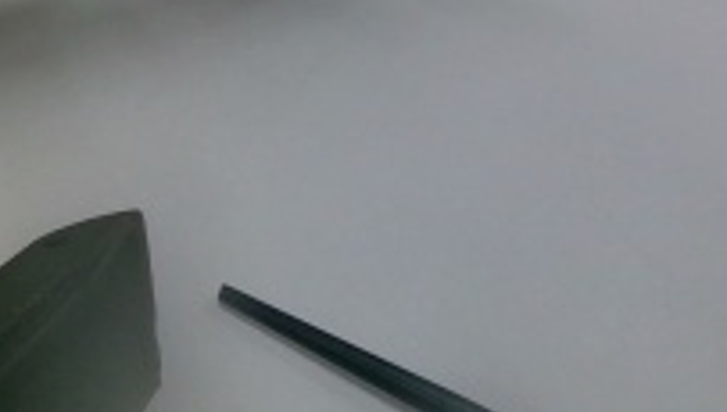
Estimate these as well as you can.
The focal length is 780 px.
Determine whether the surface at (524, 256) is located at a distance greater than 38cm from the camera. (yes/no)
no
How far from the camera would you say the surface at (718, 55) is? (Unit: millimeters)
303mm
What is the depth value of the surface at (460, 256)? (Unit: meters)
0.244m
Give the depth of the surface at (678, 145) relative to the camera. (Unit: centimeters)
26.7cm
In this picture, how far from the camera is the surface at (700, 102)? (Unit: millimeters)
282mm
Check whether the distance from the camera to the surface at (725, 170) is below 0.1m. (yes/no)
no
